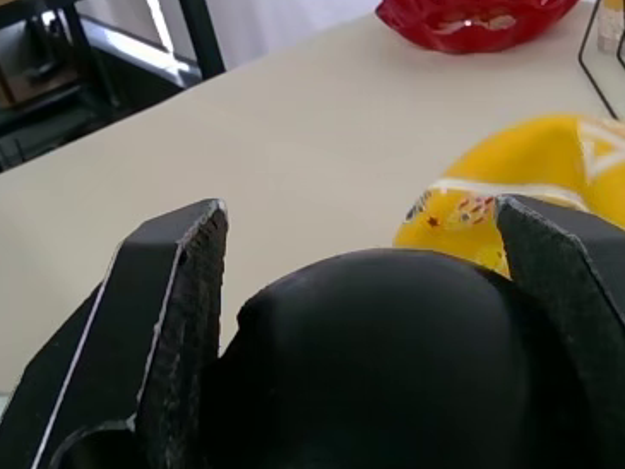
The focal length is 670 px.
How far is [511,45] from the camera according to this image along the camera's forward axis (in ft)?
2.319

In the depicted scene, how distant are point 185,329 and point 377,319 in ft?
0.069

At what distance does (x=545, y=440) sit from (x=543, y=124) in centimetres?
24.6

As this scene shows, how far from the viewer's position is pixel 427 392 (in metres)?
0.070

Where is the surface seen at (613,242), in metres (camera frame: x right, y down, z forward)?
(0.033, 0.001, 0.074)

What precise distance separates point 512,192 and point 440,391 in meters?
0.242

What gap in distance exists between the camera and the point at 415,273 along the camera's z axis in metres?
0.083

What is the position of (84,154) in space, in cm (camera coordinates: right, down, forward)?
(-24.9, -8.8, 72.5)

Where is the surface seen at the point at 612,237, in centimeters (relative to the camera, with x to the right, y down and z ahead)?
(3.3, 0.0, 7.5)

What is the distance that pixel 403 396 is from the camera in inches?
2.73

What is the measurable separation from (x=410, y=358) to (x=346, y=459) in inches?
0.49

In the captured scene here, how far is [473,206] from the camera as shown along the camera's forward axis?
30.2 cm

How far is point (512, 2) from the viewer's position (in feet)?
2.618

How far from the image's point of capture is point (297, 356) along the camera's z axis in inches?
2.96

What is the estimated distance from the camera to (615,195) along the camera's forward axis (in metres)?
0.268

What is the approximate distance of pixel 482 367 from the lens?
7.2 cm

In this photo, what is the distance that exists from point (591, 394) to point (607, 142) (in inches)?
8.93
